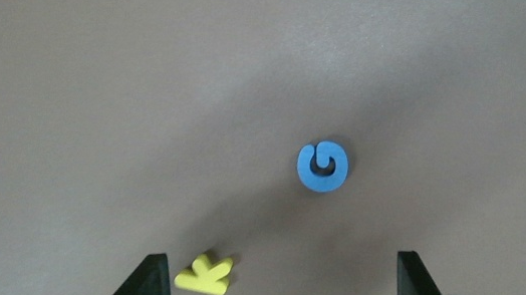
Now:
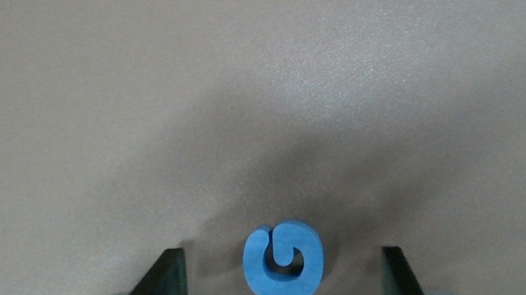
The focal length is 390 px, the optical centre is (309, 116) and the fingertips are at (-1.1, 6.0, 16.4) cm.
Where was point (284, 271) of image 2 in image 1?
[323, 171]
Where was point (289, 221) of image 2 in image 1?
[327, 140]
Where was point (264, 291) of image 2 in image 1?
[310, 183]
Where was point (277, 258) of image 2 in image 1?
[319, 163]
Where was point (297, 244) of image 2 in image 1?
[332, 154]
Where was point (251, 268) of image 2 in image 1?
[302, 169]
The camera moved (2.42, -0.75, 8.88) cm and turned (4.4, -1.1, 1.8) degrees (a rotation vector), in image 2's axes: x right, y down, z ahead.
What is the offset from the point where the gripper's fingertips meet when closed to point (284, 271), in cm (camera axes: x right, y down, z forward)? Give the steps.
In image 1: (323, 171)
Lens distortion: small
With the camera's turn undone = (323, 171) rotated by (-4.4, 1.1, -1.8) degrees = (333, 201)
Shift in y = 201 - 271 = -70 px
Pixels from centre = 201 - 116 = 85 px
Depth = (focal length × move down - pixels from centre × move ahead) / shift = (390 × (-0.75) - 85 × 8.88) / (-70) = (-292.5 - 754.8) / (-70) = -1047.3 / (-70) = 15.0 cm
Right of the camera = (x - centre x) × depth / focal length = (284 - 309) × 15.0 / 390 = -1.0 cm
Down from the camera = (y - centre y) × depth / focal length = (271 - 116) × 15.0 / 390 = 6.0 cm
From the fingertips = (right, down, depth) - fingertips = (-1.0, 6.0, 15.0) - (-1.1, 6.0, 16.4) = (0.1, 0.0, -1.4) cm
If I closed now, would that point be between the fingertips? yes
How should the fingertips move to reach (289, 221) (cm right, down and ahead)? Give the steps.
In image 1: (327, 140)
Lens distortion: small
With the camera's turn undone = (327, 140) rotated by (-4.4, 1.1, -1.8) degrees = (336, 170)
Shift in y = 170 - 221 = -51 px
Pixels from centre = 170 - 116 = 54 px
Depth = (focal length × move down - pixels from centre × move ahead) / shift = (390 × (-0.75) - 54 × 8.88) / (-51) = (-292.5 - 479.52) / (-51) = -772.02 / (-51) = 15.1 cm
Right of the camera = (x - centre x) × depth / focal length = (289 - 309) × 15.1 / 390 = -0.8 cm
Down from the camera = (y - centre y) × depth / focal length = (221 - 116) × 15.1 / 390 = 4.1 cm
From the fingertips = (right, down, depth) - fingertips = (-0.8, 4.1, 15.1) - (-1.1, 6.0, 16.4) = (0.3, -1.9, -1.3) cm
If I closed now, would that point be between the fingertips? no
